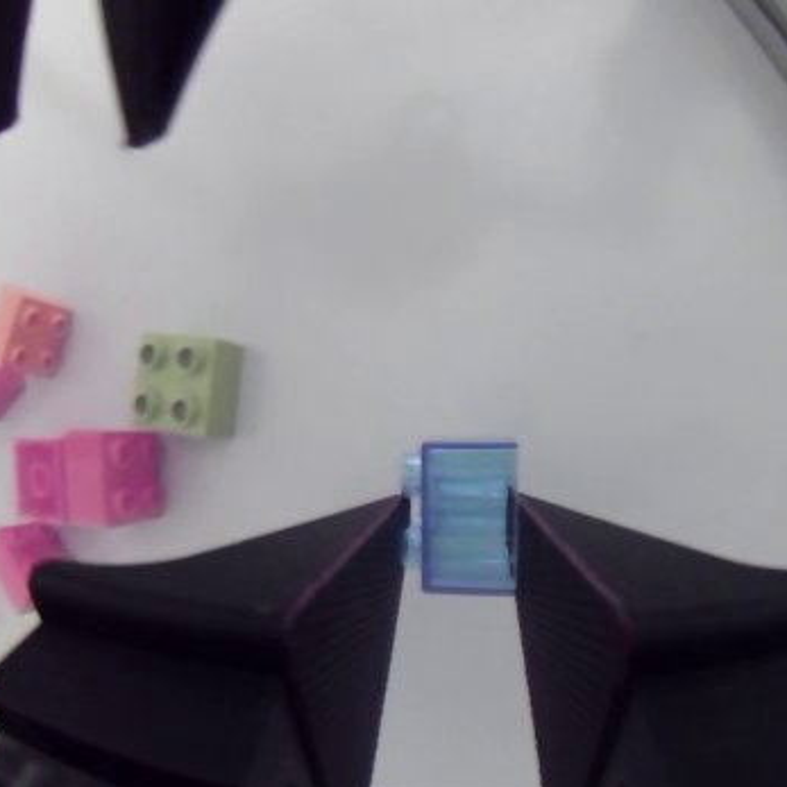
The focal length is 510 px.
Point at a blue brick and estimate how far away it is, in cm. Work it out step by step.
Location: (468, 504)
Edges: (460, 443), (460, 593)
Size in the image = 593 - 443 = 150 px
True size ~ 3.3 cm
Distance from the camera = focal length * true size / size in the image = 510 * 3.3 / 150 = 11.2 cm
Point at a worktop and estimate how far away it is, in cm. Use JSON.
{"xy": [706, 318], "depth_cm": 15.1}
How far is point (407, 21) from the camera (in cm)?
17.4
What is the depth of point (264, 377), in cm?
16.1
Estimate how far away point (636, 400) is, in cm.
15.1
